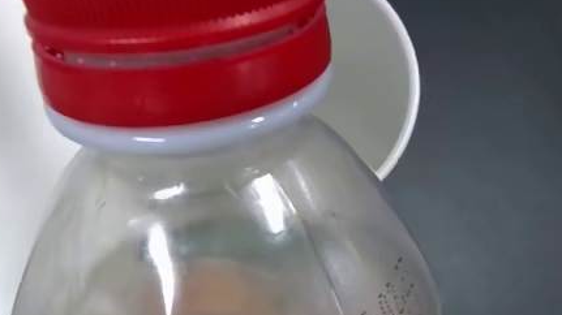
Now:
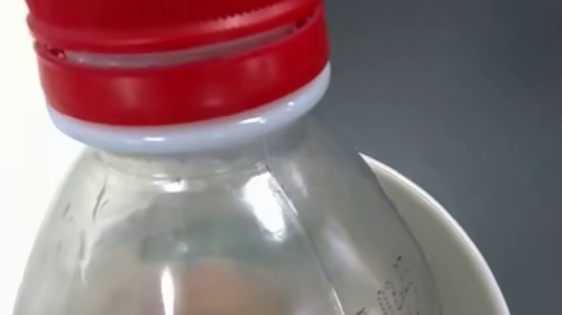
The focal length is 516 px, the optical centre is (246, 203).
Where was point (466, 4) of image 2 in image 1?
[530, 45]
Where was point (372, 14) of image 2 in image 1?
[438, 41]
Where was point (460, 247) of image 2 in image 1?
[395, 30]
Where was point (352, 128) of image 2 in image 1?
hidden
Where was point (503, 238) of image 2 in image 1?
[530, 263]
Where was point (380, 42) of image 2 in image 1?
[441, 66]
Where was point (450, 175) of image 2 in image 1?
[487, 195]
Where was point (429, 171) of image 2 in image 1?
[467, 188]
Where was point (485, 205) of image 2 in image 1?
[517, 228]
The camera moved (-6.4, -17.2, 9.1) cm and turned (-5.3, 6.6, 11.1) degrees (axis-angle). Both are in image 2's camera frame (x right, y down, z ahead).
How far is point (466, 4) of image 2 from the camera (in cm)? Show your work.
Match in image 1: (530, 45)
Lens distortion: small
Corrected for the turn = (530, 45) rotated by (5.3, -6.6, -11.1) degrees = (427, -45)
Disparity in y = -45 - 4 = -49 px
Pixels from centre = -45 - 203 = -248 px
Depth = (focal length × move down - pixels from centre × move ahead) / disparity = (516 × (-17.2) - (-248) × 9.1) / (-49) = (-8875.2 - (-2256.8)) / (-49) = -6618.4 / (-49) = 135.1 cm
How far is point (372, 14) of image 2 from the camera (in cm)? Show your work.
Match in image 1: (438, 41)
Lens distortion: small
Corrected for the turn = (438, 41) rotated by (5.3, -6.6, -11.1) degrees = (340, -36)
Disparity in y = -36 - 14 = -50 px
Pixels from centre = -36 - 203 = -239 px
Depth = (focal length × move down - pixels from centre × move ahead) / disparity = (516 × (-17.2) - (-239) × 9.1) / (-50) = (-8875.2 - (-2174.9)) / (-50) = -6700.3 / (-50) = 134.0 cm
